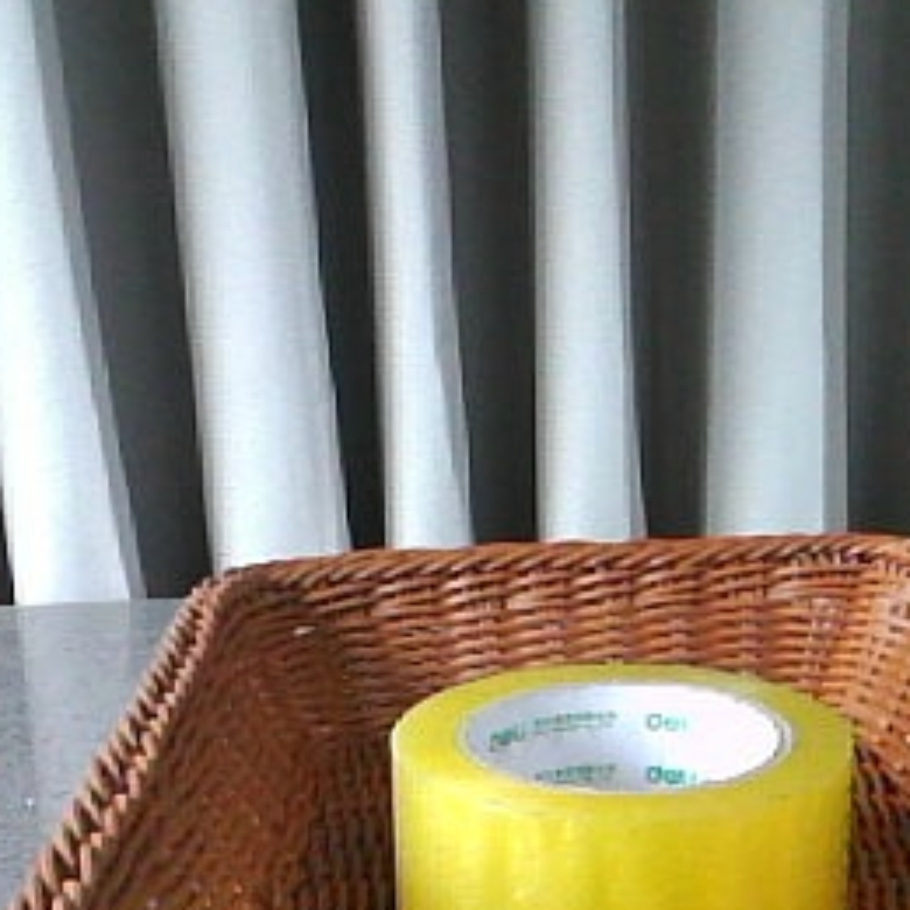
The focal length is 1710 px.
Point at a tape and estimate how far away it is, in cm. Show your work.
Location: (603, 817)
Edges: (397, 838), (845, 838)
Apparent size = 845 - 397 = 448 px
Actual size ≈ 10.2 cm
Distance from the camera = focal length × actual size / apparent size = 1710 × 10.2 / 448 = 38.9 cm
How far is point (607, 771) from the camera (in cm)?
44.0
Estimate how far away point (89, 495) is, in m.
0.747
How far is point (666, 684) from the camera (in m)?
0.437
